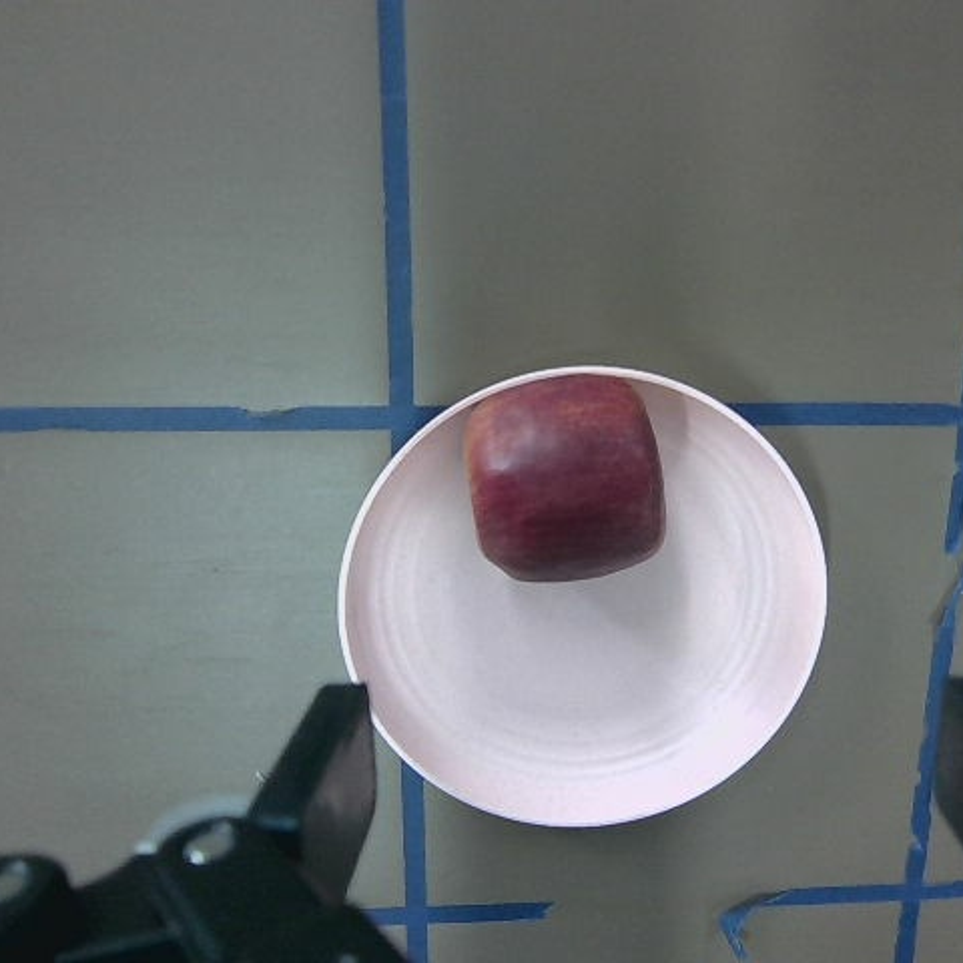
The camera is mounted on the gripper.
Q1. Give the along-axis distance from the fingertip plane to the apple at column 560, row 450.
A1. 16.2 cm

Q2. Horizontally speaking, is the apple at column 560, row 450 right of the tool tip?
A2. No

